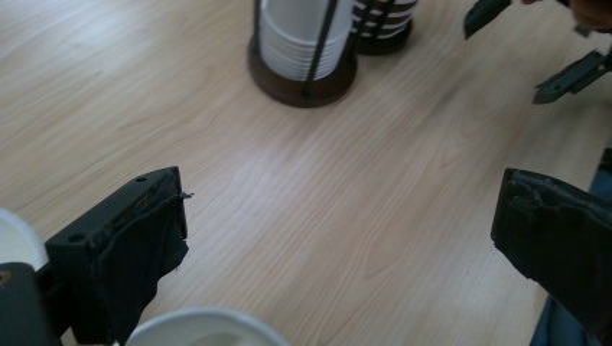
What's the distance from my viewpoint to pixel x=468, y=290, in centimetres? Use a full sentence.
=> The estimated depth of pixel x=468, y=290 from the camera is 24.5 centimetres.
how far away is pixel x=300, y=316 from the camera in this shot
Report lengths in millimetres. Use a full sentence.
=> The range from the camera to pixel x=300, y=316 is 217 millimetres.
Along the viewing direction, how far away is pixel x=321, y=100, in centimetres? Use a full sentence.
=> From the viewpoint of this photo, pixel x=321, y=100 is 28.4 centimetres away.
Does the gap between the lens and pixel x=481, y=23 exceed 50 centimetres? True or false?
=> false
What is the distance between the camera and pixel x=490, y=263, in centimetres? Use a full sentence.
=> Along the camera's viewing axis, pixel x=490, y=263 is 25.7 centimetres out.
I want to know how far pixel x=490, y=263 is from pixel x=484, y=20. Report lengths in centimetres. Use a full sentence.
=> Pixel x=490, y=263 and pixel x=484, y=20 sit about 19.4 centimetres from each other.
